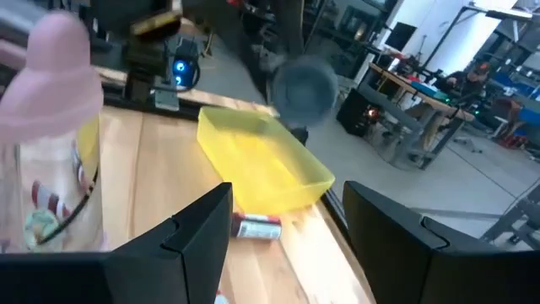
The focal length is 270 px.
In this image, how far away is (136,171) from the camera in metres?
0.439

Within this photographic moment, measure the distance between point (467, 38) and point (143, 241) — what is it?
198.60 inches

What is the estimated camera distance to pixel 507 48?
168.25 inches

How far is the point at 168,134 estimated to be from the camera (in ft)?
1.828

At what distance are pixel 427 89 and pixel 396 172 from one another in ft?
3.425

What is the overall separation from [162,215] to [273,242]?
17.0cm

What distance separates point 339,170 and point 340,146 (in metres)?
0.581

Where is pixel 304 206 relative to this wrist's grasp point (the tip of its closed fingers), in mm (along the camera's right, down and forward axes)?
(59, 91, 420)

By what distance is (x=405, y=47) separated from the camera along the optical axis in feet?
12.909

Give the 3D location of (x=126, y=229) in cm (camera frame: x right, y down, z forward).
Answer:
(-18.1, 10.2, 34.8)

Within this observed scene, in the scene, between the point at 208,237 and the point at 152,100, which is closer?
the point at 208,237

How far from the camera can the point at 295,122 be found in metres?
0.140

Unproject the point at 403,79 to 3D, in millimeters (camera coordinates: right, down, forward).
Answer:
(1647, -846, 3323)

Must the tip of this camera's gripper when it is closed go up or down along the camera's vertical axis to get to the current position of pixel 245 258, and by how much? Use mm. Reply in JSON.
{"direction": "down", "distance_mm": 133}

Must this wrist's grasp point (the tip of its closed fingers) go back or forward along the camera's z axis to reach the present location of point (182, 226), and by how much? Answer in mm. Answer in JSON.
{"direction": "back", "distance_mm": 41}

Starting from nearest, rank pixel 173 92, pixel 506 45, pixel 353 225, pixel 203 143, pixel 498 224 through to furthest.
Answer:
pixel 353 225, pixel 203 143, pixel 173 92, pixel 498 224, pixel 506 45

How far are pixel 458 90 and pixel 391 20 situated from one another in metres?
2.185

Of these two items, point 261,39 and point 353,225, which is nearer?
point 353,225

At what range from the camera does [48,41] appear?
6.00 inches

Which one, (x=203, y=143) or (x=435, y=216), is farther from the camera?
(x=435, y=216)

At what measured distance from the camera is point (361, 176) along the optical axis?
2.706 m

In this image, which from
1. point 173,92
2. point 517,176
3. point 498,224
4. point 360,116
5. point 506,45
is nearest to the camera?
point 173,92

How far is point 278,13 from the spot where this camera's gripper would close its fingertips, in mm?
127

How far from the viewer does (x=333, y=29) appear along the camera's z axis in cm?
508.6

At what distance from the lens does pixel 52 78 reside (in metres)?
0.165

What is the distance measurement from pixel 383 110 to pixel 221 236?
3772 millimetres

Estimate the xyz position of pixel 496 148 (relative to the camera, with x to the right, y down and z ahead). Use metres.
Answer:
(4.491, -0.023, 5.345)
